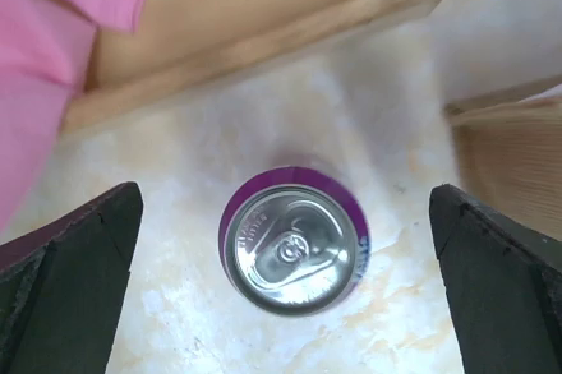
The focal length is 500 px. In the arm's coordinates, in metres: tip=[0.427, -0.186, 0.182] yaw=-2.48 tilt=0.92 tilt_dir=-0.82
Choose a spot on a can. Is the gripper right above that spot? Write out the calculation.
Can: pixel (295, 249)
Spot straight below the gripper: (302, 188)
Gap right in the image ≈ -0.003 m
Gap up in the image ≈ -0.024 m
Image right, in the arm's axes = (cos(yaw), sin(yaw)) = (cos(-2.48), sin(-2.48)) = (-0.789, -0.614)
Image up, in the arm's axes = (-sin(yaw), cos(yaw)) = (0.614, -0.789)
Move = gap right × image right + gap up × image up = -0.003 × (-0.789, -0.614) + (-0.024) × (0.614, -0.789) = (-0.012, 0.021) m
New position = tip + move = (0.427, -0.186) + (-0.012, 0.021) = (0.415, -0.165) m
Length of the move = √((-0.012)² + 0.021²) = 0.024 m
Lined up (within 0.02 m)? 0.024 ≥ 0.02, so no
